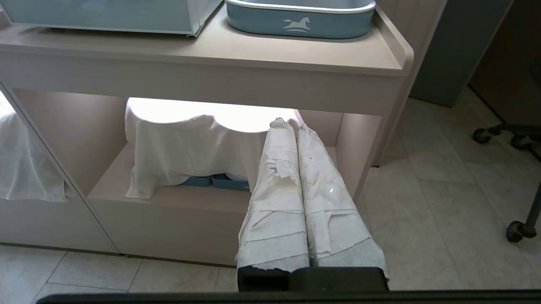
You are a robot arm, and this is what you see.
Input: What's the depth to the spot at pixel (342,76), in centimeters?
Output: Approx. 51.2 cm.
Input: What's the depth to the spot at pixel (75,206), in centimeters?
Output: Approx. 91.1 cm.
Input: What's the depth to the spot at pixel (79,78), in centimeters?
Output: Approx. 56.6 cm.
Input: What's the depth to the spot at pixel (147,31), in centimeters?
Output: Approx. 54.5 cm.
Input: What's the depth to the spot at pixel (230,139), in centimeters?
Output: Approx. 77.0 cm.
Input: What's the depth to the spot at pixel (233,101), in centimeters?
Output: Approx. 57.2 cm.
